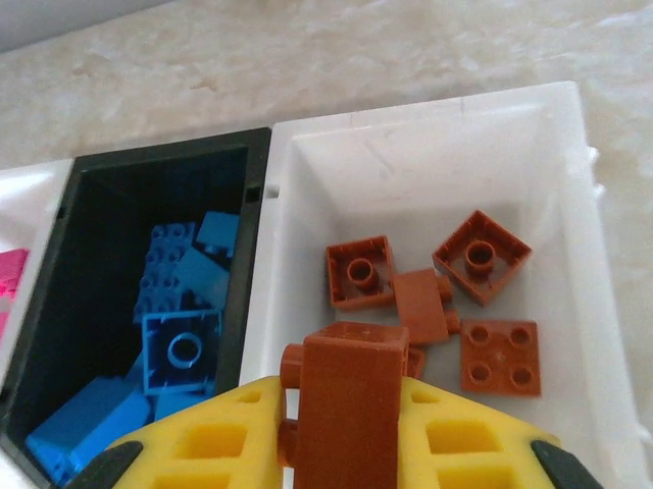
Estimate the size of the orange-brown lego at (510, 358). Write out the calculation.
Actual size ≈ 3.1 cm
Opposite edges: (461, 358), (538, 358)
Apparent size = 538 - 461 = 77 px
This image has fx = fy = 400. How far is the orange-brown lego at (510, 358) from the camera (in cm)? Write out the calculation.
Depth = focal length · actual size / apparent size = 400 · 3.1 / 77 = 16.1 cm
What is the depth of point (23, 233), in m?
0.294
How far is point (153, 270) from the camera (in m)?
0.242
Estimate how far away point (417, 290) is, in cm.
18.0
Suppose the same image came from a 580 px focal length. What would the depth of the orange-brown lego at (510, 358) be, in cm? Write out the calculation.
Depth = focal length · actual size / apparent size = 580 · 3.1 / 77 = 23.4 cm
